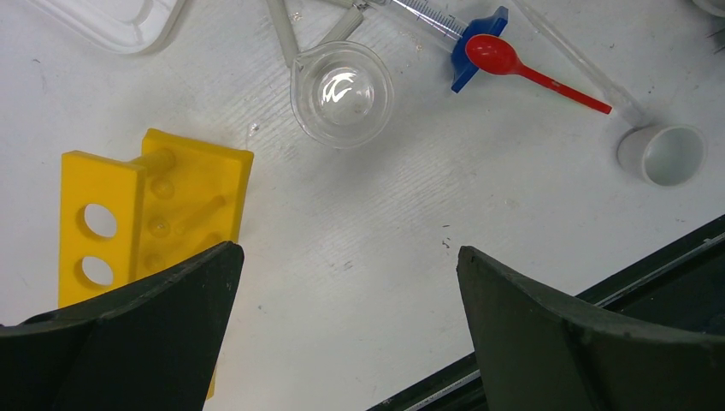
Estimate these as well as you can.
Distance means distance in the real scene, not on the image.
### How far are the spot at pixel (330, 259) and the spot at pixel (716, 312) from each other? A rough figure will do.
I'd say 350 millimeters.

### Need the closer of the spot at pixel (716, 312) and the spot at pixel (616, 21) to the camera.
It looks like the spot at pixel (616, 21) is nearer.

### How far away does the spot at pixel (586, 360) sit from the point where this was shot? A rough figure will do.
Approximately 64 millimeters.

### Find the depth of the spot at pixel (117, 28). A rough figure will do.
Maybe 250 millimeters.

### What's the 3D distance the spot at pixel (668, 230) to the spot at pixel (117, 28)? A rough figure will do.
It comes to 452 millimeters.

### Compute the depth of the spot at pixel (330, 259) in camera coordinates. A rough figure will do.
It's roughly 310 millimeters from the lens.

### Depth reading at the spot at pixel (668, 230)? A rough figure will do.
Depth: 307 millimeters.

### Calculate the distance from the spot at pixel (616, 21) to the spot at pixel (115, 166). A rough figure will do.
Just about 336 millimeters.

